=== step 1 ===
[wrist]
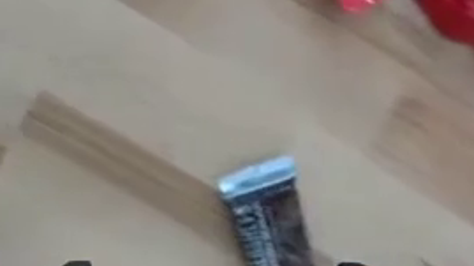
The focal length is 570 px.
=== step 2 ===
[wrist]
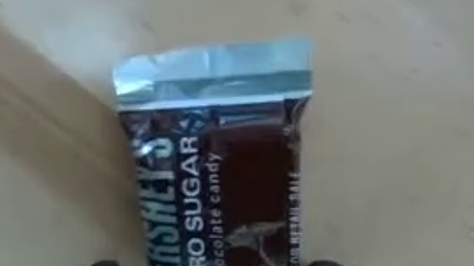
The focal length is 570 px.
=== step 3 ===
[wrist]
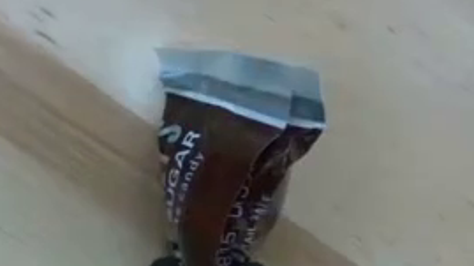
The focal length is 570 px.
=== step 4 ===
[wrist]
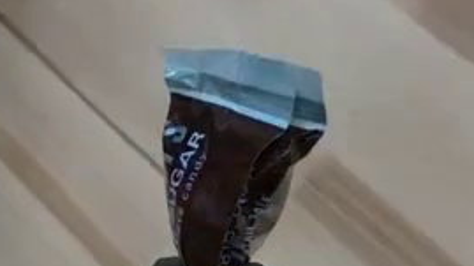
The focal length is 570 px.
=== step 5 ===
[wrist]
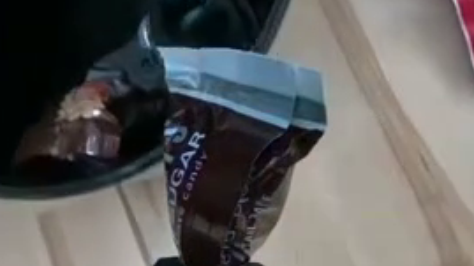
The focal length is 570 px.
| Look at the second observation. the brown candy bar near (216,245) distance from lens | 9.8 centimetres |
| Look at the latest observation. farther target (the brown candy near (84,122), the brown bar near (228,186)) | the brown candy |
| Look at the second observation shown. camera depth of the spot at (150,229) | 9.8 centimetres |
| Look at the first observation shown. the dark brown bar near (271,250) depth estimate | 23.2 centimetres |
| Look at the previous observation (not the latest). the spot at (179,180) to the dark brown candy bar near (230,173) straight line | 0.9 centimetres |
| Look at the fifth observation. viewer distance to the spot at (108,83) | 23.3 centimetres |
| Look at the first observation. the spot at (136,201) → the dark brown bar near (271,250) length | 5.8 centimetres |
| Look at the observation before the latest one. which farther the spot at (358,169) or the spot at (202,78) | the spot at (358,169) |
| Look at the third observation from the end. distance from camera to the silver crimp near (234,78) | 8.6 centimetres |
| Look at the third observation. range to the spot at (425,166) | 9.2 centimetres |
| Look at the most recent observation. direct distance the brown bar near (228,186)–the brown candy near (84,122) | 12.7 centimetres |
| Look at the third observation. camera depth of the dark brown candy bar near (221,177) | 8.0 centimetres |
